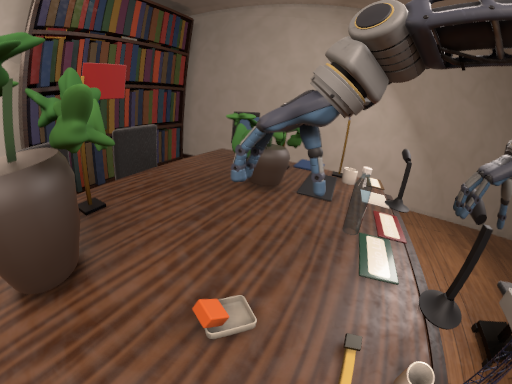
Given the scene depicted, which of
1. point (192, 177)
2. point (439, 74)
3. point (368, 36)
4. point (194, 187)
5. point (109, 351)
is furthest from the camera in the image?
point (439, 74)

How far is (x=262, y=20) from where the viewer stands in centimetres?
307.0

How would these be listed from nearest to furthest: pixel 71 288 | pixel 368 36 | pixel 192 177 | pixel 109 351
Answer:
pixel 368 36 → pixel 109 351 → pixel 71 288 → pixel 192 177

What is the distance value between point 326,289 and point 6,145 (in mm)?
814

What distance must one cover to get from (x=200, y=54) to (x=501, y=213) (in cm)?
466.5

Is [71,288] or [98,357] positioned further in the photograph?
[71,288]

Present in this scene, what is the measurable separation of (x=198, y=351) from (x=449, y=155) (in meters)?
3.961

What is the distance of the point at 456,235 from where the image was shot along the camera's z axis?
2.370 metres

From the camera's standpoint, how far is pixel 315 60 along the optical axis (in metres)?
3.009

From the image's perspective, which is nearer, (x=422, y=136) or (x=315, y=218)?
(x=315, y=218)

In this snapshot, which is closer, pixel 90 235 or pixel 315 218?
pixel 90 235

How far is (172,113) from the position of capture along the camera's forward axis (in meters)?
3.726

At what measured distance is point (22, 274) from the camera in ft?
0.807

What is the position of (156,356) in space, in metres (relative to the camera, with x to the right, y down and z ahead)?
(-0.174, 0.288, 0.291)

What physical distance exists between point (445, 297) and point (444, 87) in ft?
11.738

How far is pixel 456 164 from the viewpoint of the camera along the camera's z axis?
2.547m

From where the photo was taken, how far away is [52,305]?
30.3 centimetres

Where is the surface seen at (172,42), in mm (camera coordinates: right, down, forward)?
(-1457, -2610, 3121)

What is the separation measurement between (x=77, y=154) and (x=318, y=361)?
3.115m

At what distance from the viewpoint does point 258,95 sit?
355.8cm

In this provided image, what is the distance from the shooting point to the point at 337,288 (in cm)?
50.7

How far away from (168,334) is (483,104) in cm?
445.4

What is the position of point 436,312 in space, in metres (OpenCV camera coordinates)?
(0.458, 0.305, 0.379)
